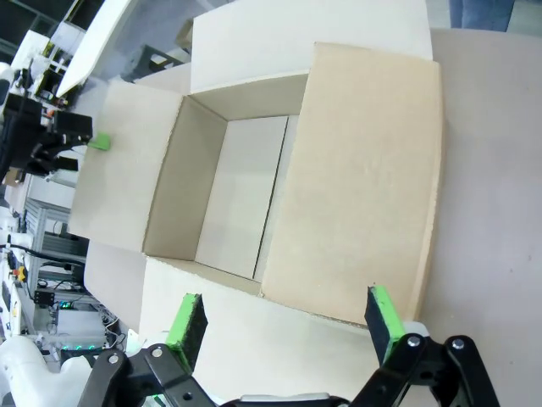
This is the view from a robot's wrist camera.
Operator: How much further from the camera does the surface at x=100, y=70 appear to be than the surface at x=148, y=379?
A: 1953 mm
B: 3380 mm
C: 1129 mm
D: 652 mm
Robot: C
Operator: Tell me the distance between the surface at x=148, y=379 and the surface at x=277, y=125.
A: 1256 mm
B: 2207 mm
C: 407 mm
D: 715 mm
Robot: C
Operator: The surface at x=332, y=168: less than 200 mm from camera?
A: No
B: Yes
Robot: A
